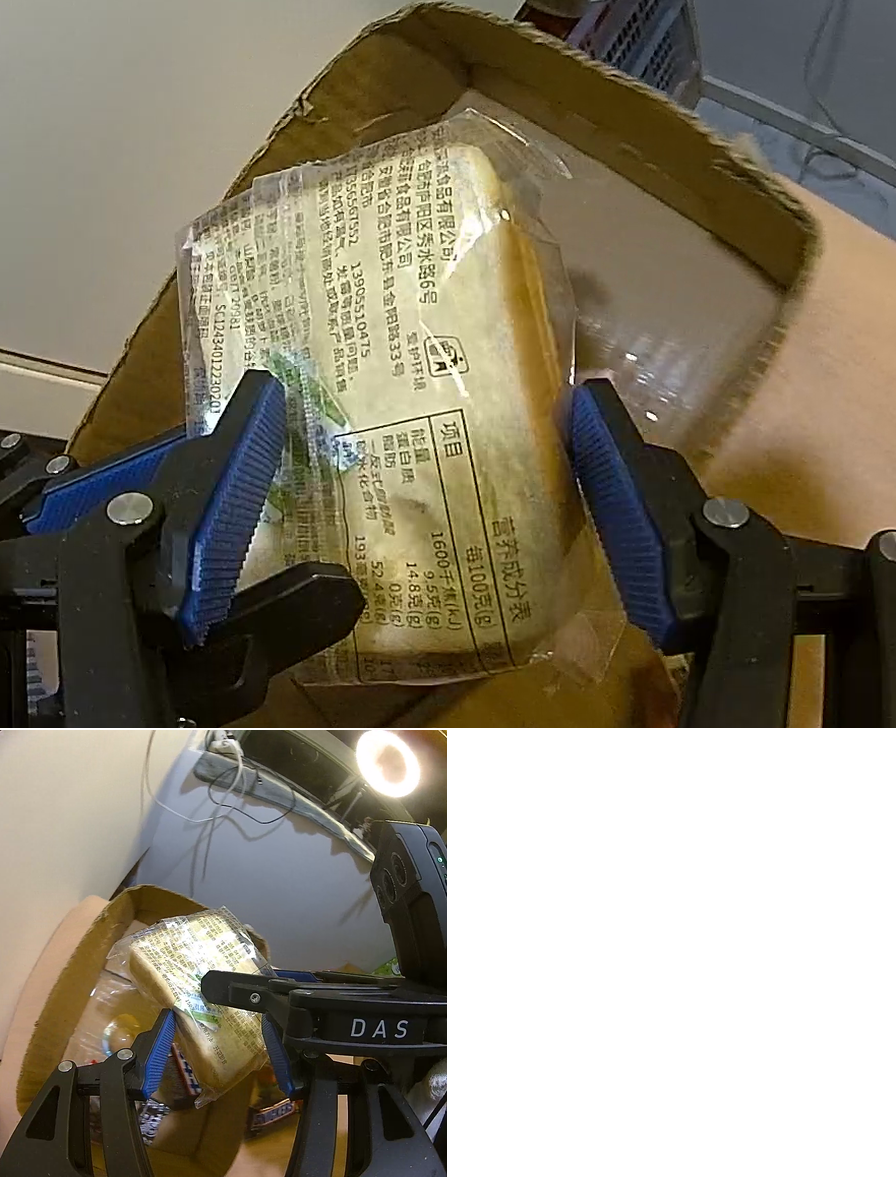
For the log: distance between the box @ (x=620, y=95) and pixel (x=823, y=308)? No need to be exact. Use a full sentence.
In the real scene, the box @ (x=620, y=95) and pixel (x=823, y=308) are separated by 10 centimeters, point to point.
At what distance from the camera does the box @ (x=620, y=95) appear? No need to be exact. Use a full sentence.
The camera sees the box @ (x=620, y=95) at a depth of 16 centimeters.
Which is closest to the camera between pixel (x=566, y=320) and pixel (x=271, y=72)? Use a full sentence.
Between pixel (x=566, y=320) and pixel (x=271, y=72), the one that comes first in depth is pixel (x=566, y=320).
